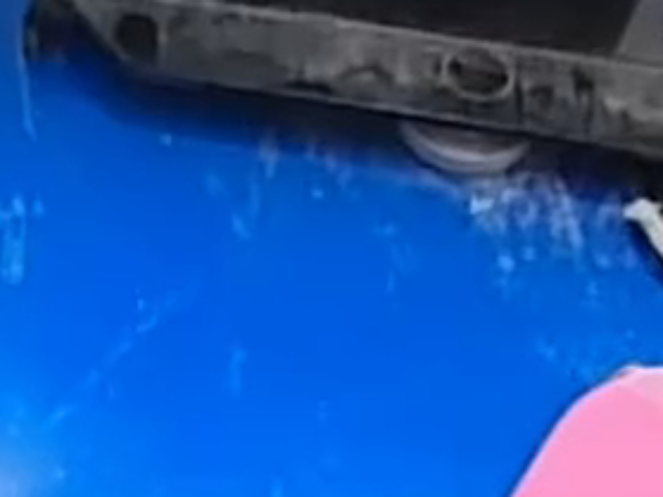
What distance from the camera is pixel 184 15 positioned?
12.05 inches

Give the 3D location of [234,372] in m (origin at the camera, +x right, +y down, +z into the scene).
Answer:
(-0.016, 0.020, 0.282)

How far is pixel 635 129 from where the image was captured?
307 mm

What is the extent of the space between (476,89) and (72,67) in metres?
0.07

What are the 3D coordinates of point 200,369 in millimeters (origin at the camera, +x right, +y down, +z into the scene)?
(-21, 19, 282)

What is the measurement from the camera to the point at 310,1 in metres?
0.31

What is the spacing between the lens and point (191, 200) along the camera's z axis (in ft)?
0.99

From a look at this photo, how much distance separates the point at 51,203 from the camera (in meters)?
0.30

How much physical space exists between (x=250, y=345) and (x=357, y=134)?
5.0 centimetres

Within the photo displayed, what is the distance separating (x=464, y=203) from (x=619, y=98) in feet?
0.10

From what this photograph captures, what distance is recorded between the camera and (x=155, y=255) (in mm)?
294

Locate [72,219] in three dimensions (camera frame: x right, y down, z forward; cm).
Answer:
(-4.4, -0.5, 29.5)

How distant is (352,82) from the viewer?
0.994 ft

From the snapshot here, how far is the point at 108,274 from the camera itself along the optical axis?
0.950 feet

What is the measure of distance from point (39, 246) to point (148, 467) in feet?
0.15

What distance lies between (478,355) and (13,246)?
7.9 cm

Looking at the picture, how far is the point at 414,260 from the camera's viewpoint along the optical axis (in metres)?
0.30

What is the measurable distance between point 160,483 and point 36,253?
1.84 inches
